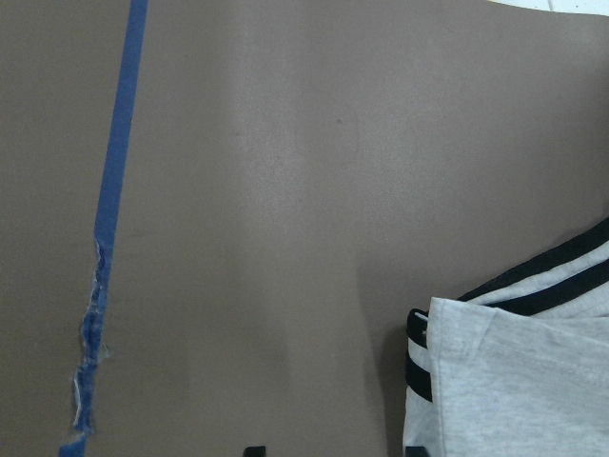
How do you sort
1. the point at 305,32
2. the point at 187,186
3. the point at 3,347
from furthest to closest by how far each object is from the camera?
the point at 305,32 > the point at 187,186 > the point at 3,347

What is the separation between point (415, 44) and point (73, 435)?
29.4 centimetres

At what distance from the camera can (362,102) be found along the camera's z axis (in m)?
0.272

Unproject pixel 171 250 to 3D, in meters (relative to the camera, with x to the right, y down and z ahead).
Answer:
(-0.066, 0.010, 0.220)

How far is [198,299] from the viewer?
0.215m

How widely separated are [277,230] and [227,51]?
0.115 metres

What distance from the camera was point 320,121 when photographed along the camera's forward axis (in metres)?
0.261

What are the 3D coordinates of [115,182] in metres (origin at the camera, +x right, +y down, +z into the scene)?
(-0.096, -0.025, 0.225)

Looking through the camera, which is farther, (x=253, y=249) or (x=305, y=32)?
(x=305, y=32)

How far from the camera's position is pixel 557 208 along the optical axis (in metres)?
0.276

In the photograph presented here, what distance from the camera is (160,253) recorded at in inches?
8.60

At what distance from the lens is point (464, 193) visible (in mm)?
265

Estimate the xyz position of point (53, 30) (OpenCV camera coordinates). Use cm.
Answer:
(-14.0, -11.2, 24.6)

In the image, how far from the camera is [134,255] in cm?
21.6

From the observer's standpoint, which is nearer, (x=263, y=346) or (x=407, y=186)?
(x=263, y=346)

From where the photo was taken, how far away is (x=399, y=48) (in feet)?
0.957

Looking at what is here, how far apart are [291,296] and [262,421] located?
2.35 inches

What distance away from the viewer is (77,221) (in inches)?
8.49

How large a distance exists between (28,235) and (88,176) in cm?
3.9

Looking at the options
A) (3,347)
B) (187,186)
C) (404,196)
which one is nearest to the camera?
(3,347)

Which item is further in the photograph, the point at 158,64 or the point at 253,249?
the point at 158,64

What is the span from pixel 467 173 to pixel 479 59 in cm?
9.1

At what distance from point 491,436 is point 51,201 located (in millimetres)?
243
